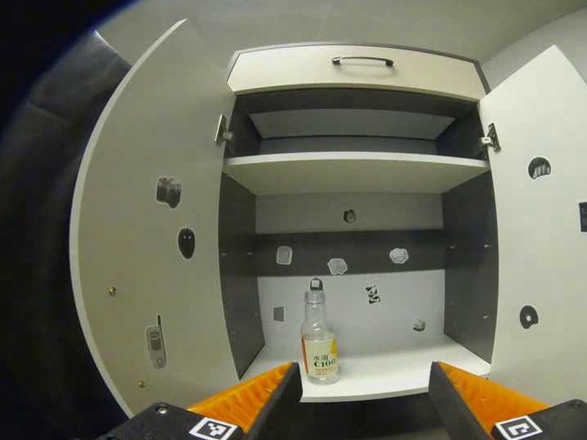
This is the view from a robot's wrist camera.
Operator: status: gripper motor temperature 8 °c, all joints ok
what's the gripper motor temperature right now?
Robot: 8 °c
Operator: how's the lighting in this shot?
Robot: fairly dim, a bit greyish
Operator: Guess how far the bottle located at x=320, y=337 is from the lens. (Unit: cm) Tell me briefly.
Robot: The bottle located at x=320, y=337 sits 41.2 centimetres from the camera.
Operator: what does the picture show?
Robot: a wide-angle view of an open white and dark grey cabinet with a clear bottle inside and an orange-fingered gripper in front.
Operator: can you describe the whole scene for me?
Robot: an open cabinet with two swung-out doors has a clear bottle standing on its bottom shelf. small grey, black and white stickers are scattered over the back panel and the doors. two orange gripper fingers with square markers reach in from the bottom of the view.
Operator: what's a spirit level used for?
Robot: it's used to check whether a surface is perfectly horizontal or vertical.
